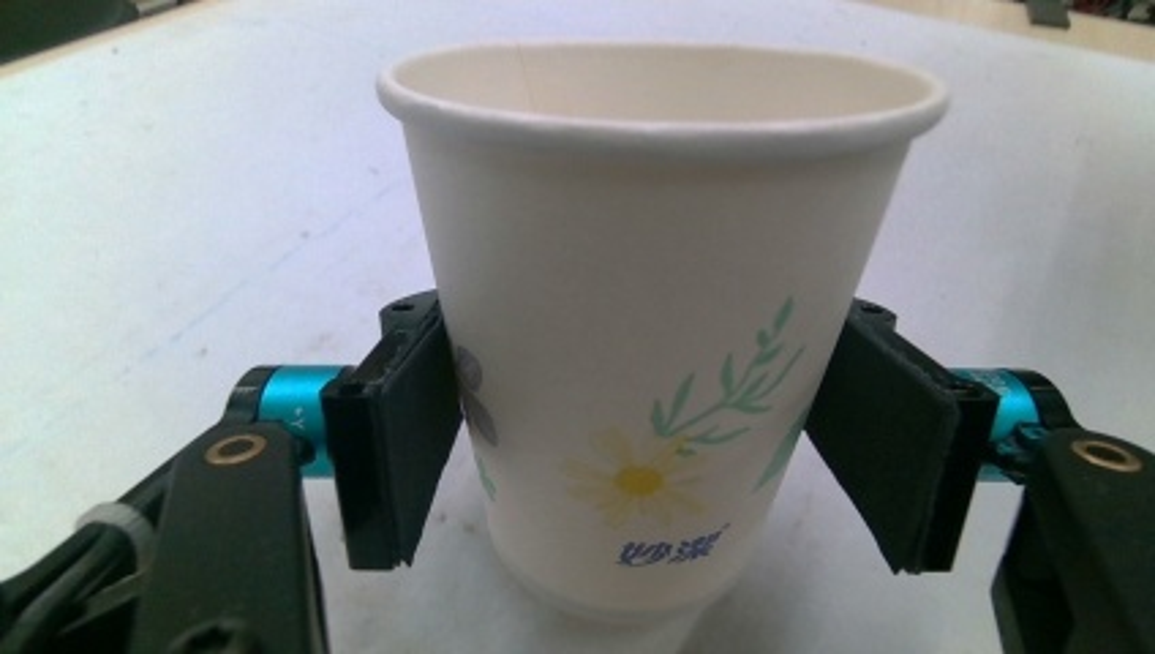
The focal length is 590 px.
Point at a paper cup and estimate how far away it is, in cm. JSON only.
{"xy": [655, 178], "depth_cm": 5.2}
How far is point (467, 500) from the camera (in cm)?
12.7
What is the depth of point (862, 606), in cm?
11.3
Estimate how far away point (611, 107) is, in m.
0.10
